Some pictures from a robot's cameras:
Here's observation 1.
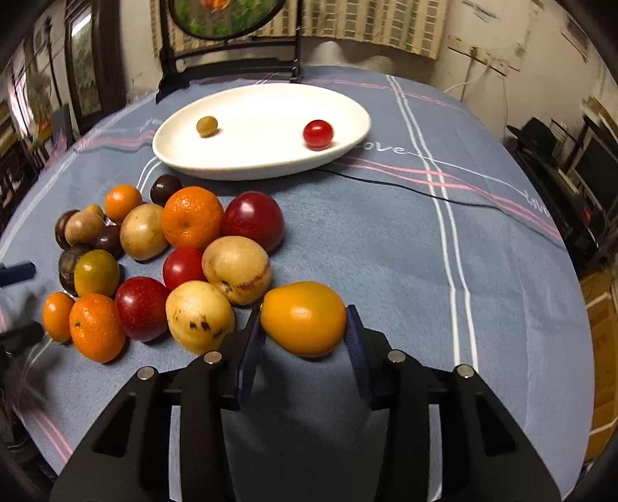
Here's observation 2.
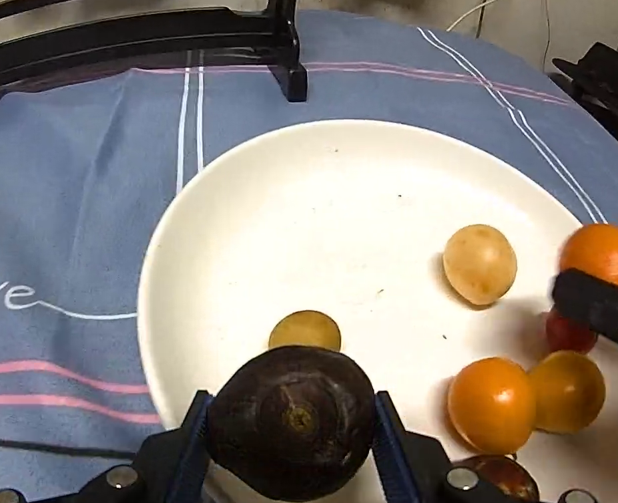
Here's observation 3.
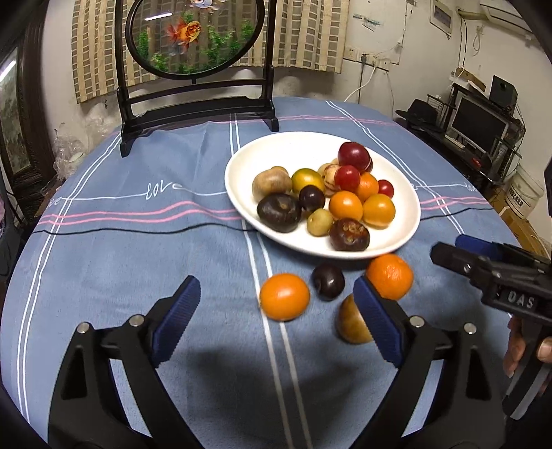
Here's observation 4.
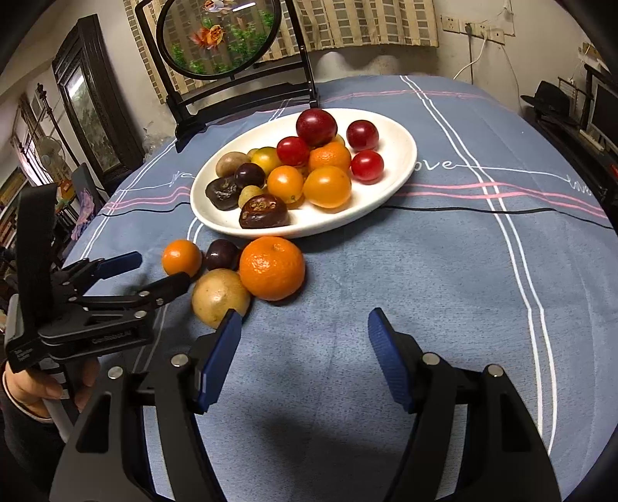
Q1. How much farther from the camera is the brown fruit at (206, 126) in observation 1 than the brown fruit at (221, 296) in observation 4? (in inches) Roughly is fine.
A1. 4 inches.

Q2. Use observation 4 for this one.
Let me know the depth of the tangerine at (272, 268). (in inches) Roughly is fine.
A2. 6 inches.

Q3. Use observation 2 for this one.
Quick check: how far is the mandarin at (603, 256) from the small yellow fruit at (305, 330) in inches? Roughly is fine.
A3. 5 inches.

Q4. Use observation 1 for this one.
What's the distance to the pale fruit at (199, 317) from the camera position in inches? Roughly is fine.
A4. 4 inches.

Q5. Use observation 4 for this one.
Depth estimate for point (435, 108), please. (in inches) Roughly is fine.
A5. 12 inches.

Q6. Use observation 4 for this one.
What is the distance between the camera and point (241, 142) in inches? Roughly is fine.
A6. 12 inches.

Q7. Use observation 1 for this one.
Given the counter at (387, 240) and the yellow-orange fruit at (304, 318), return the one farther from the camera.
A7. The counter.

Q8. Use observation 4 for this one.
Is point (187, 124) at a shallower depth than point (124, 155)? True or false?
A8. True.

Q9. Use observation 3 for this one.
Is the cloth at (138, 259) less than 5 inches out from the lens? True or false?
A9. False.

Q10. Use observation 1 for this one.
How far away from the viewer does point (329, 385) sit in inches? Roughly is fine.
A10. 4 inches.

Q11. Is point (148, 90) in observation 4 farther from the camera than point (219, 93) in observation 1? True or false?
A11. True.

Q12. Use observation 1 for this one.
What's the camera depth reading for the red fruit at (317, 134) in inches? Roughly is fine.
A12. 9 inches.

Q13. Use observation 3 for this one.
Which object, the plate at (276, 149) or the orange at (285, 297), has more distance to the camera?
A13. The plate.

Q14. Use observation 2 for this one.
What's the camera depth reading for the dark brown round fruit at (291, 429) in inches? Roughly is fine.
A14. 4 inches.

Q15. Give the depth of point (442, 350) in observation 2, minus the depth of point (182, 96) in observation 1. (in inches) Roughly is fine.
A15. -8 inches.

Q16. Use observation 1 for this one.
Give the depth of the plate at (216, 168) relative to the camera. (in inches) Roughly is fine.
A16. 6 inches.

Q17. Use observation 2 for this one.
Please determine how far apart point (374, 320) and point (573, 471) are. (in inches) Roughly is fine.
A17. 5 inches.

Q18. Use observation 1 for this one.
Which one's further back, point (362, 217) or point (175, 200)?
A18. Point (362, 217).

